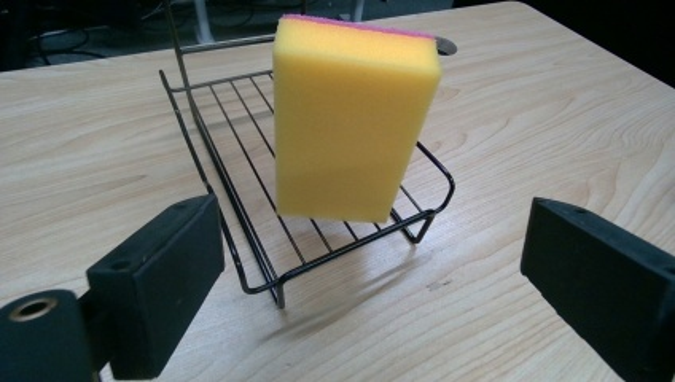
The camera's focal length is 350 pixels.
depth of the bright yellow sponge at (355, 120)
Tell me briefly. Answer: 15.6 centimeters from the camera.
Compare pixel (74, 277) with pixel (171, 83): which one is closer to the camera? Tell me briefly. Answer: That would be pixel (74, 277).
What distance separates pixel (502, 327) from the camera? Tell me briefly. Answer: 22.4 centimeters from the camera.
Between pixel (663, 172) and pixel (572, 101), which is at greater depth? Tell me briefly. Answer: Farther: pixel (572, 101)
